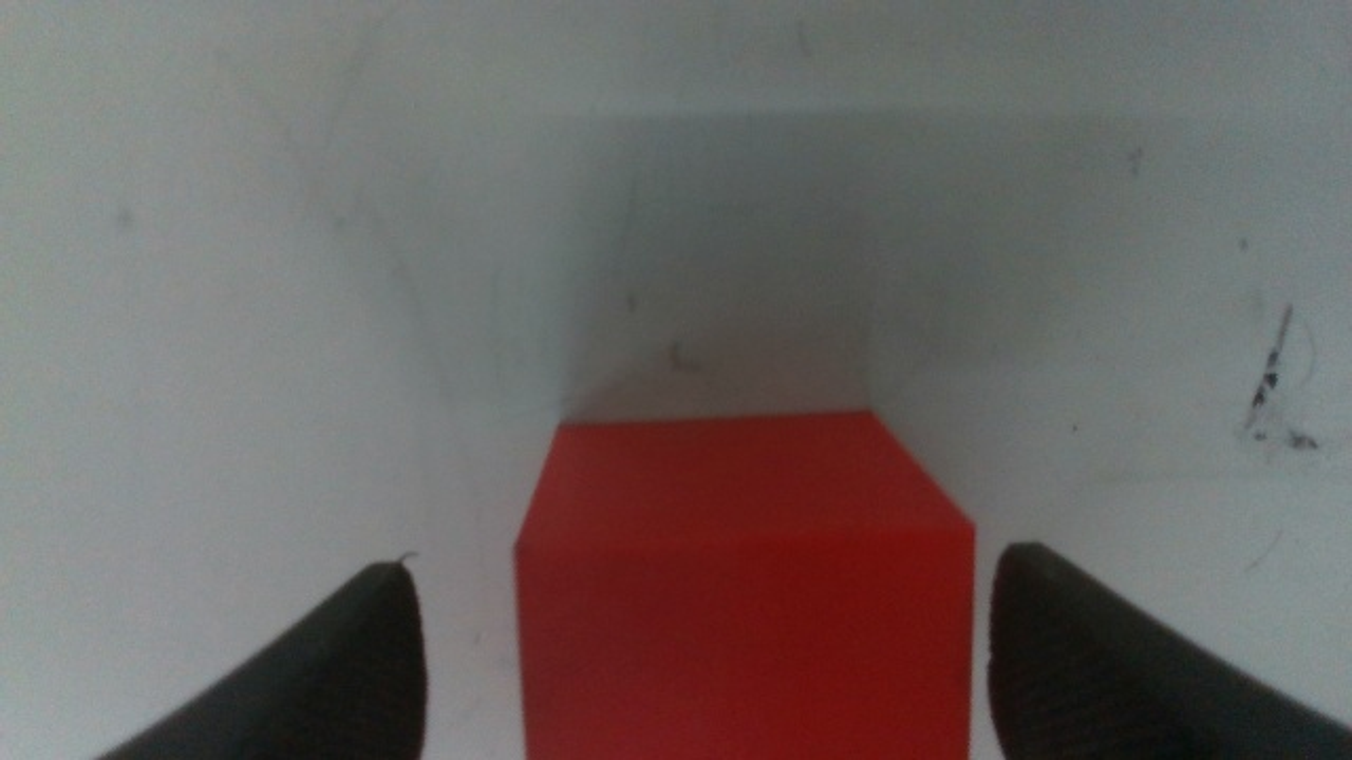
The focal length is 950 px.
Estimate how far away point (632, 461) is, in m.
0.132
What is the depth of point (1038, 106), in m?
0.139
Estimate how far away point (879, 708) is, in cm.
11.0
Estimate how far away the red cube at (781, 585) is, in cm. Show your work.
Actual size ≈ 5.2 cm
Edge pixels: (518, 585), (970, 585)
Size in the image = 970 − 518 = 452 px
Depth = focal length × actual size ÷ size in the image = 950 × 5.2 ÷ 452 = 10.9 cm
